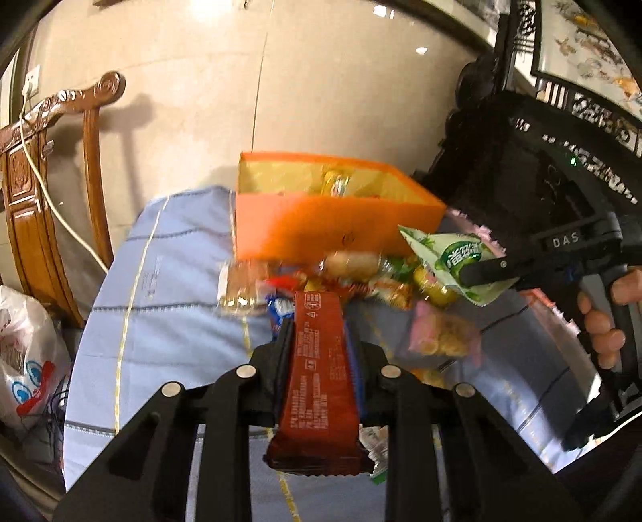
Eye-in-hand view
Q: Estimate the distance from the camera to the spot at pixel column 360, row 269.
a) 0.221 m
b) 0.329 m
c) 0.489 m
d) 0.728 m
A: b) 0.329 m
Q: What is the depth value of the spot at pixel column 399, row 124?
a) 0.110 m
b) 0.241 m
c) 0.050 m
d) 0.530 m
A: d) 0.530 m
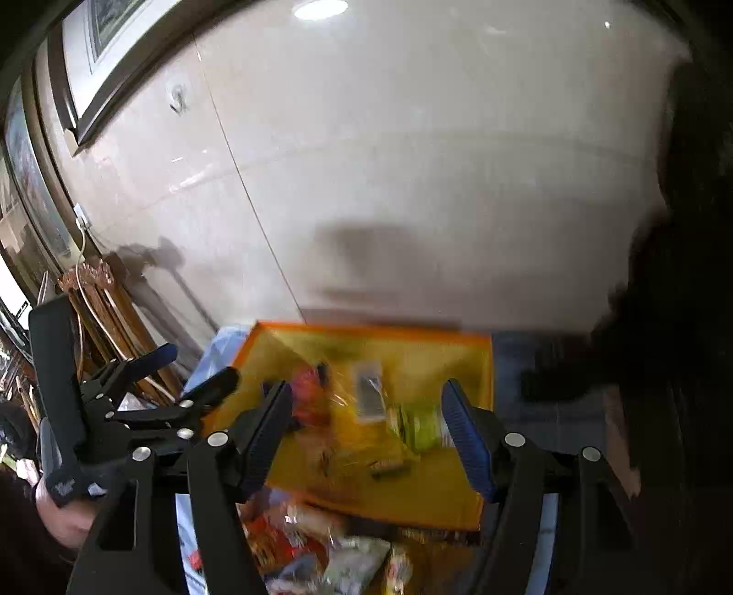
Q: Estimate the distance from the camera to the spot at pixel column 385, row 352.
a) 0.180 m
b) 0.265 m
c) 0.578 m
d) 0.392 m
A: d) 0.392 m
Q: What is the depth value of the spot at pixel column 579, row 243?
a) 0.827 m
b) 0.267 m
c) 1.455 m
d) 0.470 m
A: b) 0.267 m
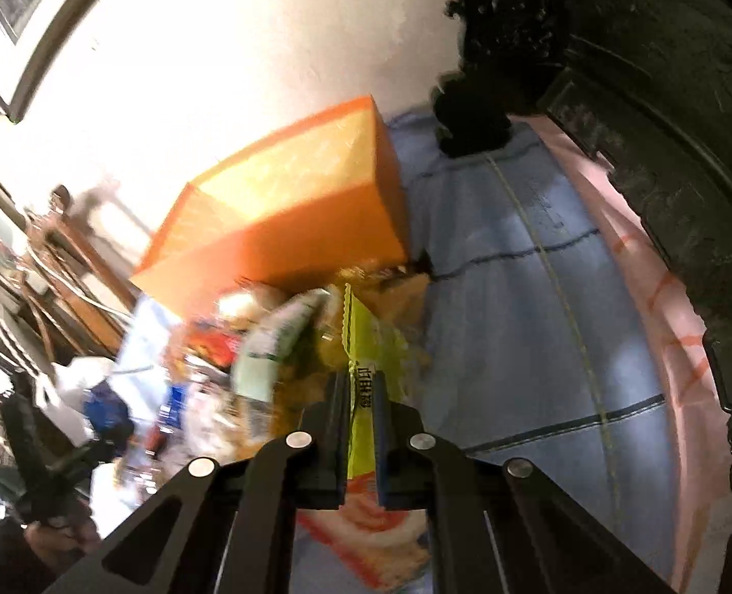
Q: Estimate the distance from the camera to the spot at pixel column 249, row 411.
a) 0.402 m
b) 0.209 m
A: b) 0.209 m
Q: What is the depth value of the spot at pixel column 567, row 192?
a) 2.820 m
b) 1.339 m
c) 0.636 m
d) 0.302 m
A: d) 0.302 m
